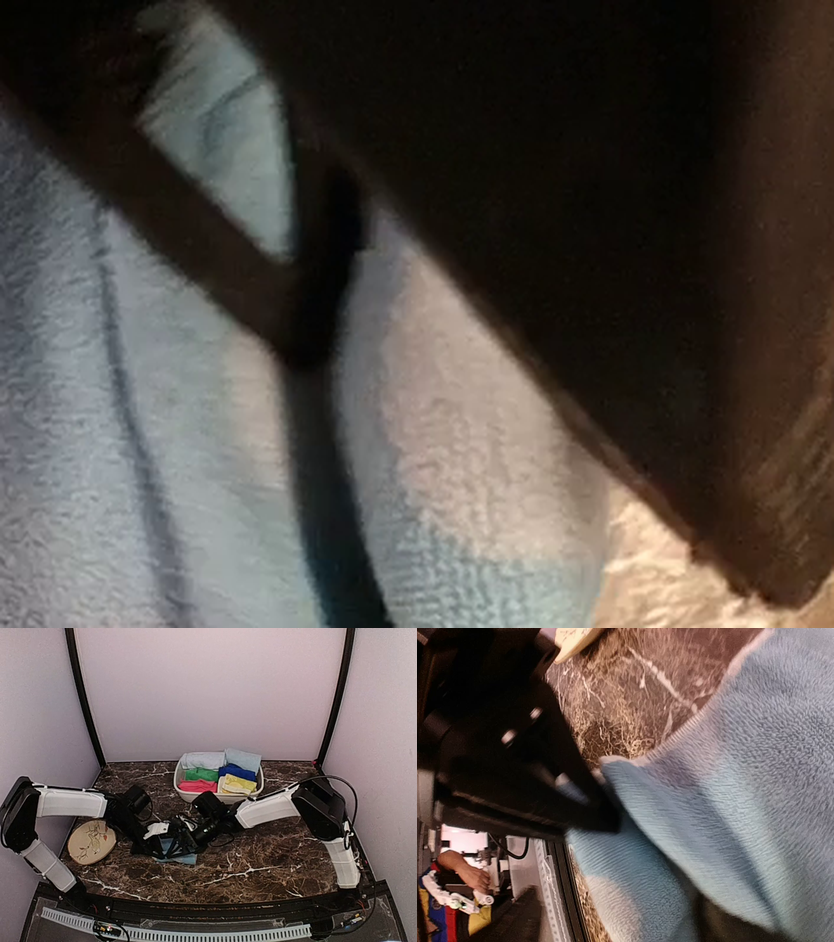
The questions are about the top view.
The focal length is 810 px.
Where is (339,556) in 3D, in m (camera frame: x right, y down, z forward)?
(-0.011, 0.032, 0.104)

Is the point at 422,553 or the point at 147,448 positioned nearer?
the point at 422,553

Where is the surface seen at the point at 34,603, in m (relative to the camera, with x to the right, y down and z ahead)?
(-0.060, 0.046, 0.112)

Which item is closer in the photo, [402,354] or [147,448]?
[402,354]

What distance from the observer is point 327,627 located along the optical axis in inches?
4.06

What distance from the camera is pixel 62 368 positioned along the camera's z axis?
0.12 m

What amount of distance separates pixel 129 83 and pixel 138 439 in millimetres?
49

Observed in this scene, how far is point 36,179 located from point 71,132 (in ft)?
0.09

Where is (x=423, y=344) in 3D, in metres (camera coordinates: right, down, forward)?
(0.001, 0.003, 0.086)

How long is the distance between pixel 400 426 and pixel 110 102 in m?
0.05

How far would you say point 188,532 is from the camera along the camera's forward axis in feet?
0.36

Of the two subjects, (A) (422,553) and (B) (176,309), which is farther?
(B) (176,309)

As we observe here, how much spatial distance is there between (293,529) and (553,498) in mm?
38

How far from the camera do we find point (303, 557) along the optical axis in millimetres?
105

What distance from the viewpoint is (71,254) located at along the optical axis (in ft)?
0.38

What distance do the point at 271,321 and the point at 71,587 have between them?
0.05 meters

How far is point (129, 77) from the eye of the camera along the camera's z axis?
0.314 ft

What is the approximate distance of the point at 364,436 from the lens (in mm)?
89

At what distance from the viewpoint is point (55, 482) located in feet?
0.37

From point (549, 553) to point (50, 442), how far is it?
0.249 feet

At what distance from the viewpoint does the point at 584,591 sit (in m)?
0.09
